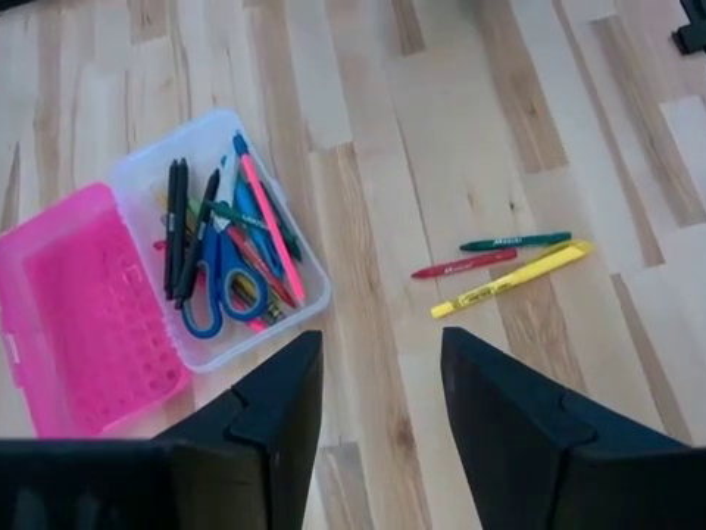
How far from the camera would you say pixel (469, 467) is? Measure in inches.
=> 3.5
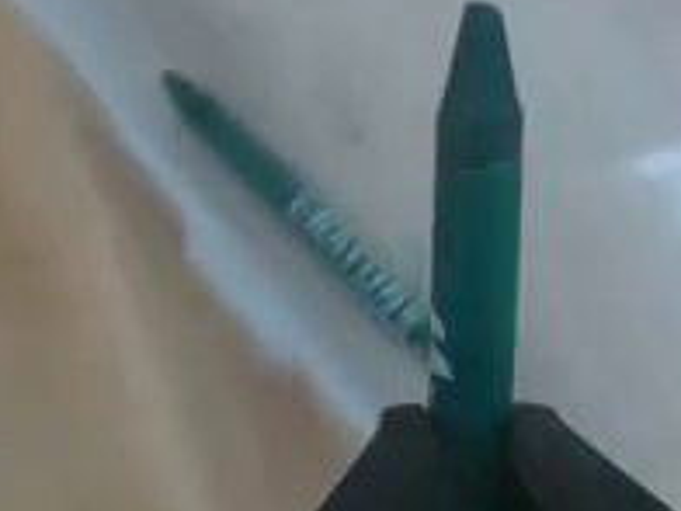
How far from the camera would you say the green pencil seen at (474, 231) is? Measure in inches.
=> 3.7
